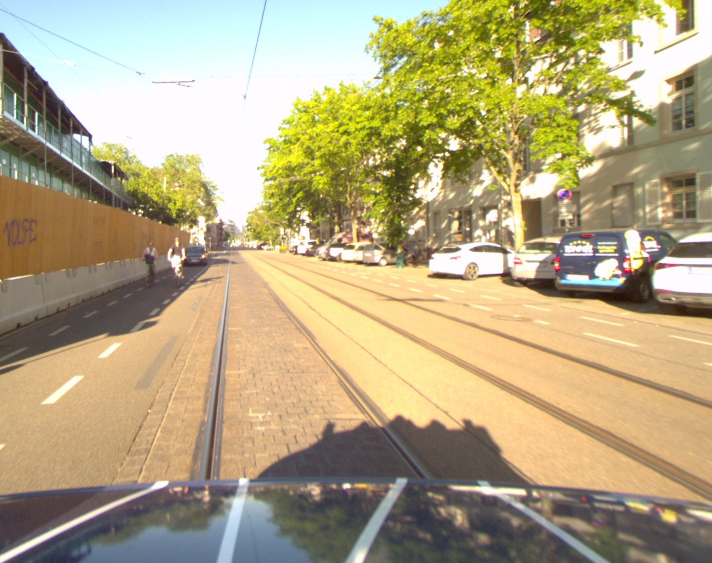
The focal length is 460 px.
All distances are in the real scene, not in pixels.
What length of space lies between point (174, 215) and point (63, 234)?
141 ft

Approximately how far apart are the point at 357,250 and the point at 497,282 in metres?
16.6

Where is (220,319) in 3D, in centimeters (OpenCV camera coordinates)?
(-311, 86, 1019)

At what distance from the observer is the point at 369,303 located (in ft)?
45.4

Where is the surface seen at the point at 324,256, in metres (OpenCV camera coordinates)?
(-3.22, -2.25, 42.38)

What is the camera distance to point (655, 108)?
1874 centimetres

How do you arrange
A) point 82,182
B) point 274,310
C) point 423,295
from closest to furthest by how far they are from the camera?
point 274,310, point 423,295, point 82,182

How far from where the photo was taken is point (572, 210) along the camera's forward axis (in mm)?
19545

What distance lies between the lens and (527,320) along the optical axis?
12.0m

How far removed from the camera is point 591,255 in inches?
522

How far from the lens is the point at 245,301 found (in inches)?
544

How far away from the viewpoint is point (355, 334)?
9.00 meters

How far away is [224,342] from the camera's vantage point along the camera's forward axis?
25.2 ft

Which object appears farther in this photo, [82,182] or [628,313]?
[82,182]

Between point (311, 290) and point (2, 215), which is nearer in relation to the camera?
point (2, 215)

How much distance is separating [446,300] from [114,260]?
1151 cm

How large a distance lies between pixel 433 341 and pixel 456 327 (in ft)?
4.67

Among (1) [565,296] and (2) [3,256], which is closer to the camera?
(2) [3,256]

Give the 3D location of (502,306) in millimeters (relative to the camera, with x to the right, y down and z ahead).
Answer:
(3811, 647, 14453)

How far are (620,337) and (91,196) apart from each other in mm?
27747

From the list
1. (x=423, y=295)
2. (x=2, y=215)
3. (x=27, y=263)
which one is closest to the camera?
(x=2, y=215)

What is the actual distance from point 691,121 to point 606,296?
377 inches

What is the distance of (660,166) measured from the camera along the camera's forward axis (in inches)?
736
